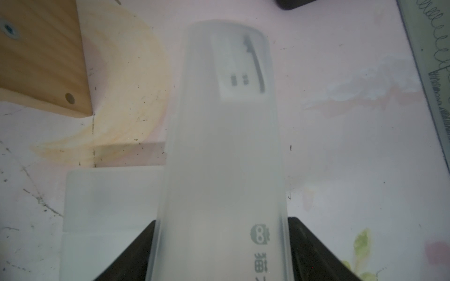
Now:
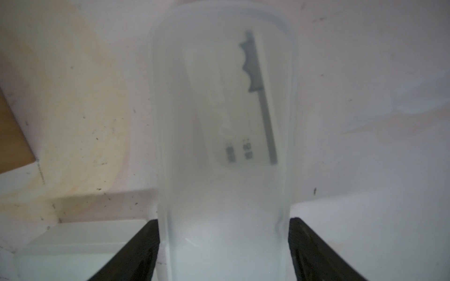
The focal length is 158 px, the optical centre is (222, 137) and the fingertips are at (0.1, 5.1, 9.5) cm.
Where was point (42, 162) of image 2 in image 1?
[97, 116]
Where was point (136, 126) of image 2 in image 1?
[173, 96]
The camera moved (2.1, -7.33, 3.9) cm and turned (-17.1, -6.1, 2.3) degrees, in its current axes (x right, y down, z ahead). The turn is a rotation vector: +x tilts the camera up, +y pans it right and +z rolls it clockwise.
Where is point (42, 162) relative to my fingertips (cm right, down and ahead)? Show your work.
Same point in image 1: (97, 116)
Lens distortion: small
Without the rotation = (97, 116) rotated by (17.1, 6.1, -2.3) degrees = (112, 73)
Parallax in y = 73 − 162 = -89 px
Pixels from centre = 73 − 137 = -64 px
Depth = (focal length × move down − pixels from centre × move ahead) / parallax = (158 × (-7.33) − (-64) × 3.9) / (-89) = (-1158.14 − (-249.6)) / (-89) = -908.54 / (-89) = 10.2 cm
Right of the camera = (x − centre x) × depth / focal length = (42 − 222) × 10.2 / 158 = -11.6 cm
Down from the camera = (y − centre y) × depth / focal length = (162 − 137) × 10.2 / 158 = 1.6 cm
Offset = (right, down, depth) − fingertips = (-11.6, 1.6, 10.2) − (0.1, 5.1, 9.5) = (-11.7, -3.5, 0.7) cm
Is that point where the fingertips would close? no
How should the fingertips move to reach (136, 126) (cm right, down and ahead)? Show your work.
Same point in image 1: (173, 96)
Lens distortion: small
Without the rotation = (173, 96) rotated by (17.1, 6.1, -2.3) degrees = (183, 44)
Parallax in y = 44 − 126 = -82 px
Pixels from centre = 44 − 137 = -93 px
Depth = (focal length × move down − pixels from centre × move ahead) / parallax = (158 × (-7.33) − (-93) × 3.9) / (-82) = (-1158.14 − (-362.7)) / (-82) = -795.44 / (-82) = 9.7 cm
Right of the camera = (x − centre x) × depth / focal length = (136 − 222) × 9.7 / 158 = -5.3 cm
Down from the camera = (y − centre y) × depth / focal length = (126 − 137) × 9.7 / 158 = -0.7 cm
Offset = (right, down, depth) − fingertips = (-5.3, -0.7, 9.7) − (0.1, 5.1, 9.5) = (-5.4, -5.8, 0.2) cm
Is that point where the fingertips would close? no
